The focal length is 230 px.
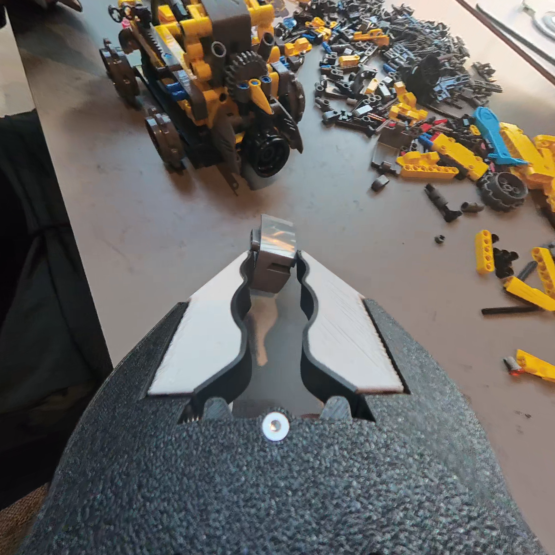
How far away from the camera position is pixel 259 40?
15.2 centimetres

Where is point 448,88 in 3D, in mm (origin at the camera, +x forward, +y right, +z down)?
(262, 192, -212)

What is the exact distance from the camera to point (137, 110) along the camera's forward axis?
20.6cm

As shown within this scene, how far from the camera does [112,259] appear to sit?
0.16 metres

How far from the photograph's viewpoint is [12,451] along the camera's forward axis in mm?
253

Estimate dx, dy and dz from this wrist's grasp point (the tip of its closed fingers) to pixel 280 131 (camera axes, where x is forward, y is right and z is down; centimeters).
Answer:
(2.6, 0.3, -9.8)

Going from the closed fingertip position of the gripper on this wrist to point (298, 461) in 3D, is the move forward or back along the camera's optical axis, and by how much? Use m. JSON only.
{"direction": "back", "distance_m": 0.106}

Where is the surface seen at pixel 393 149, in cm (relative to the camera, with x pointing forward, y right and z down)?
(22.8, 11.4, -12.5)

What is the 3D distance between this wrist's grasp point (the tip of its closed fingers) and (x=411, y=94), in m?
0.26

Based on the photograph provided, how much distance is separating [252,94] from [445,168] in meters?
0.19

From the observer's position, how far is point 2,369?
211 millimetres

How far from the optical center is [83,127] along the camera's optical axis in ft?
0.63

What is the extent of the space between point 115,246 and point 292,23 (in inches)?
12.82

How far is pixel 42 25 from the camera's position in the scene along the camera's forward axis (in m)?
0.23

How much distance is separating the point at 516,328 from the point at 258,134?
24.0 centimetres

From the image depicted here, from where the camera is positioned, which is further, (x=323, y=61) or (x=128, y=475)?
(x=323, y=61)

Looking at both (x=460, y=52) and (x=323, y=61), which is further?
(x=460, y=52)

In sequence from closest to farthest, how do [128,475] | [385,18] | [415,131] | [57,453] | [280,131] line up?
[128,475] → [280,131] → [415,131] → [57,453] → [385,18]

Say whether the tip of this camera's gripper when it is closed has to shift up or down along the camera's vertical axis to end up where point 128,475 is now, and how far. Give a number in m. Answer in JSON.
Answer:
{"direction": "down", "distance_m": 0.052}

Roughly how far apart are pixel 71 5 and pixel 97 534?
0.29m

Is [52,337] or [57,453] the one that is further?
[57,453]

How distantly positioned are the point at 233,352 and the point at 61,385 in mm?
263

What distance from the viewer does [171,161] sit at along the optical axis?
0.577ft

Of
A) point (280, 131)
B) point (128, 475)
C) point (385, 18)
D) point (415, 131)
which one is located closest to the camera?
point (128, 475)

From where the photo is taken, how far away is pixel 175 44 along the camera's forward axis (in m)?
0.16

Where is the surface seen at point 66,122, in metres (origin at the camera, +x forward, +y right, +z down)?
(0.192, -0.174, -0.128)

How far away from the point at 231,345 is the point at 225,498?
0.04m
